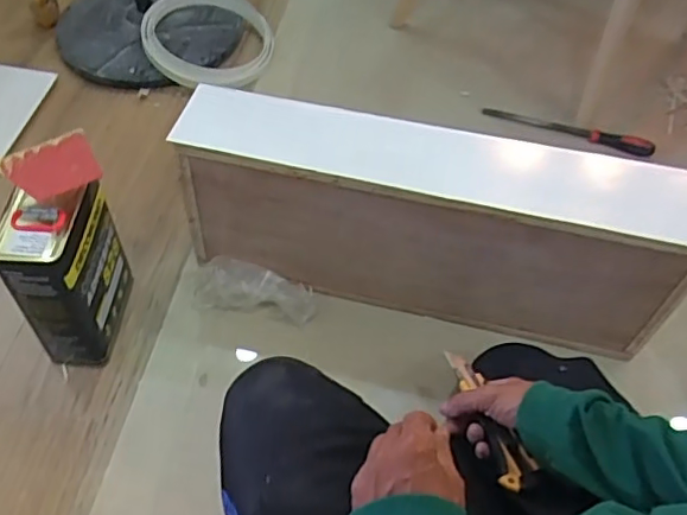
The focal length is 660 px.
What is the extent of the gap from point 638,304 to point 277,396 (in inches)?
19.05

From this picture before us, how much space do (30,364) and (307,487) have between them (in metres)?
0.529

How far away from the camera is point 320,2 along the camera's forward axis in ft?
4.608

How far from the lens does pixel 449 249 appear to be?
2.788ft

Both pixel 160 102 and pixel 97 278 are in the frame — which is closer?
pixel 97 278

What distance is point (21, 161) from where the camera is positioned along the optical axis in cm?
75.0

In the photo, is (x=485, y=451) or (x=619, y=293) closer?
(x=485, y=451)

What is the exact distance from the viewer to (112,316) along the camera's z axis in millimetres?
873

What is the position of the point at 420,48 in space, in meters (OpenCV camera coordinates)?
(0.153, -0.417, 1.326)

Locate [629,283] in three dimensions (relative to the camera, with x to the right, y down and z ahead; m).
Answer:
(0.344, 0.031, 0.816)

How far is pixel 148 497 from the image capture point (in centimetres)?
79.1

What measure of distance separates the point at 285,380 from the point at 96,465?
321 millimetres

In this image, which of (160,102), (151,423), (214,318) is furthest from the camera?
(160,102)

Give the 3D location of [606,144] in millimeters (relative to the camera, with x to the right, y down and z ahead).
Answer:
(452, -195, 1164)

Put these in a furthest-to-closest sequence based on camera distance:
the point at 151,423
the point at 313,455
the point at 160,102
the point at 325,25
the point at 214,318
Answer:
the point at 325,25
the point at 160,102
the point at 214,318
the point at 151,423
the point at 313,455

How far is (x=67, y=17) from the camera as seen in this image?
4.116 feet

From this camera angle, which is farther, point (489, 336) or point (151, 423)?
point (489, 336)

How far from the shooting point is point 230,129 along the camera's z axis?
2.648 feet

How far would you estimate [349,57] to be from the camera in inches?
52.07

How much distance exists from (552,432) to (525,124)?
2.501 feet

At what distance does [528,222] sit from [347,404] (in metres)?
0.307

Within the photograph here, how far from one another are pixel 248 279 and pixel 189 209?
138mm

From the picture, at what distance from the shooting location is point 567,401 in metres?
0.566
